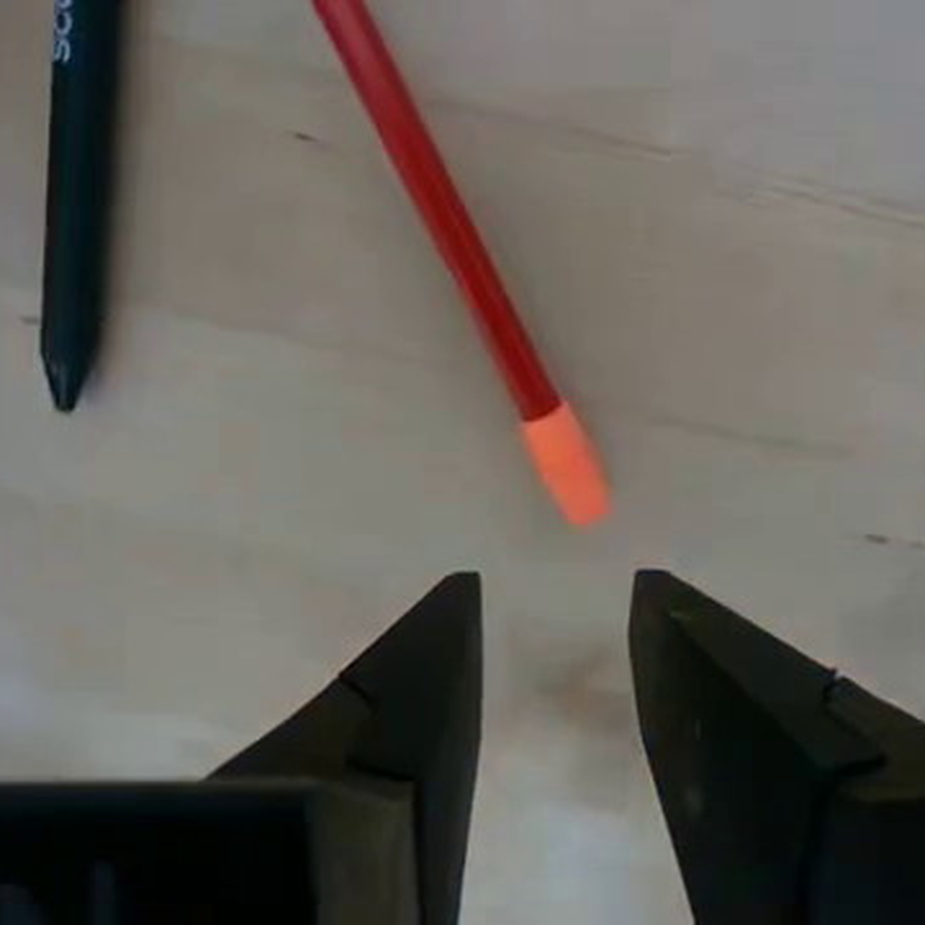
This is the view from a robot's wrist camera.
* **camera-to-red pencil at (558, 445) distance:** 6.2 inches
